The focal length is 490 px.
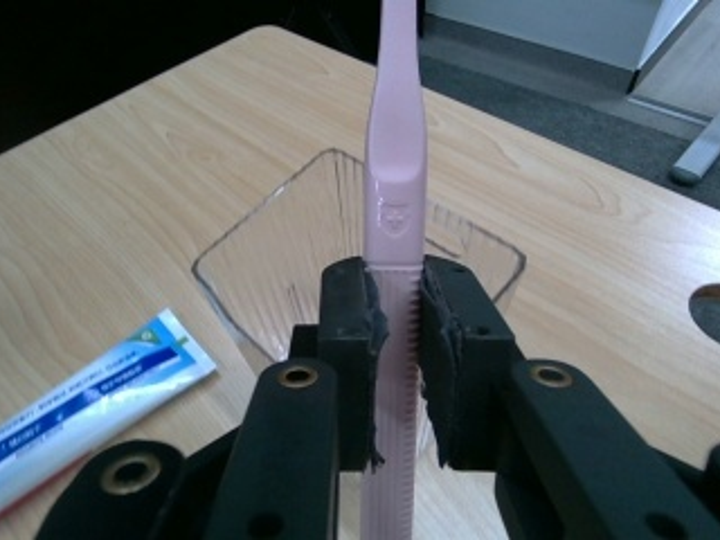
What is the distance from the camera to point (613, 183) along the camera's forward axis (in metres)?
0.373

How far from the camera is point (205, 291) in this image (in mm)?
203

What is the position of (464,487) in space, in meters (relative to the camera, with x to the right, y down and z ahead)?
(0.052, 0.108, 0.245)

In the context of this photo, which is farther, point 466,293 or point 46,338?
point 46,338

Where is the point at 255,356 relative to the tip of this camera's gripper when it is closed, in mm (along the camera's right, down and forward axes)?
(-53, 32, 102)

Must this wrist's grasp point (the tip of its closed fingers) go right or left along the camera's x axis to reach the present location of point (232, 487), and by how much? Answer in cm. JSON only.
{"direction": "left", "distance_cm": 2.0}

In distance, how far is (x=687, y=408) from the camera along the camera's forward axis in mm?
263

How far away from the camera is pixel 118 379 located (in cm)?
27.3

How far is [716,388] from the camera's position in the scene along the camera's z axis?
26.9 cm

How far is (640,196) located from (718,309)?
0.313 ft

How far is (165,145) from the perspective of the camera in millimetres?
444

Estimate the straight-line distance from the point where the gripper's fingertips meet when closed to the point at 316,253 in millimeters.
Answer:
161

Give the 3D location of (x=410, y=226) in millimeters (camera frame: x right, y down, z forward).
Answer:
(9, -8, 92)

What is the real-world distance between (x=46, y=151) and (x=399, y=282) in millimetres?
484

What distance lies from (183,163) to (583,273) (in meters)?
0.333

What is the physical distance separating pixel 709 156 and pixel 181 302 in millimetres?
1370

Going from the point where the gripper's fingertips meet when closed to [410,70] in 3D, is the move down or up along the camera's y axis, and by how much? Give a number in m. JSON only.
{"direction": "up", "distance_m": 0.041}

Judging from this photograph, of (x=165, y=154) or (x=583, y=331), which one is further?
(x=165, y=154)

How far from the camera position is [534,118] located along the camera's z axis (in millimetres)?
1416

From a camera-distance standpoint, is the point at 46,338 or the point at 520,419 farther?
the point at 46,338

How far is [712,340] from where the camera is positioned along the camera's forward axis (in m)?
0.286

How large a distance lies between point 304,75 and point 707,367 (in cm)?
42.4

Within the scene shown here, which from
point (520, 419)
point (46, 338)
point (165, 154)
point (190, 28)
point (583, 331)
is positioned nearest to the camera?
point (520, 419)

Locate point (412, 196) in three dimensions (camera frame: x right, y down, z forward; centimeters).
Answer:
(1.0, -1.4, 9.1)

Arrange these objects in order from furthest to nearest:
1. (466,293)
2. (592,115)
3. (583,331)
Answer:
(592,115)
(583,331)
(466,293)

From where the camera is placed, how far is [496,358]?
0.243 feet

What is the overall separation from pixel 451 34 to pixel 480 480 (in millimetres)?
1751
